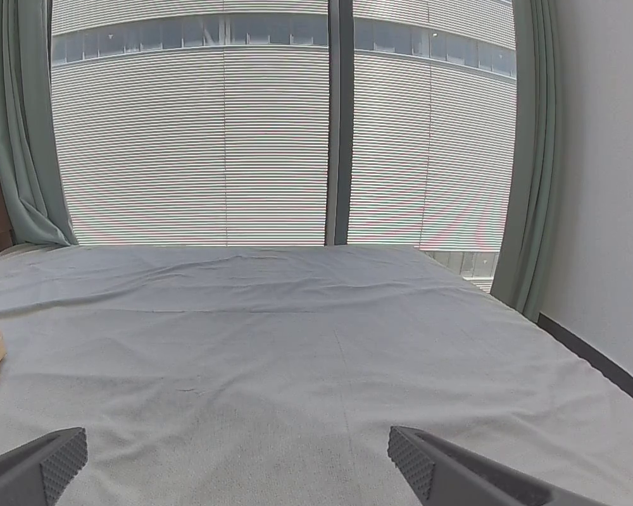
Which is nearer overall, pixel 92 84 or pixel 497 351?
pixel 497 351

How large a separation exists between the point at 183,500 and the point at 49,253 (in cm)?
131.8

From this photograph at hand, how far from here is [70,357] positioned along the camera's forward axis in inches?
19.66

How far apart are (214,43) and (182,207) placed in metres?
0.78

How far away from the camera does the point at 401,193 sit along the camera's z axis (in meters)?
1.57

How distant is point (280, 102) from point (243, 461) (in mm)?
1447

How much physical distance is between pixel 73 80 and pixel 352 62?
1282 millimetres

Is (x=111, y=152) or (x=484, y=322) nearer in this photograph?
(x=484, y=322)

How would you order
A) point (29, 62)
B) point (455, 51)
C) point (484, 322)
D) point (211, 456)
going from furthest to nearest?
point (455, 51), point (29, 62), point (484, 322), point (211, 456)

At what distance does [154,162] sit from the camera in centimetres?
134.3

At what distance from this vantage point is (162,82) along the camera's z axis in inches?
50.01

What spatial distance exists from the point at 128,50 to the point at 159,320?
1292 mm

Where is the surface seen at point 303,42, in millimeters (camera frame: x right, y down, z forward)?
(-21, -986, 1401)

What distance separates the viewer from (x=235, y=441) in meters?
0.39

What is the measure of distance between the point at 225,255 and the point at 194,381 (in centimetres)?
79.2

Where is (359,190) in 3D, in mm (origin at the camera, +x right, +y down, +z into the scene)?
(201, -289, 1528)

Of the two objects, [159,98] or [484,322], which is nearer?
[484,322]

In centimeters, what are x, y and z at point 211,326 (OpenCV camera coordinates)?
(-23.3, 16.6, 70.2)

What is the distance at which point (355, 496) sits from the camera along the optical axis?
13.05 inches

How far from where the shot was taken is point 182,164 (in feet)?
4.54

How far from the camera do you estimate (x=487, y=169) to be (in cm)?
162.1

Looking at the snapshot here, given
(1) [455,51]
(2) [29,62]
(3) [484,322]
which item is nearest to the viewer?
(3) [484,322]

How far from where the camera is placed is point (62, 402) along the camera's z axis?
0.39 metres
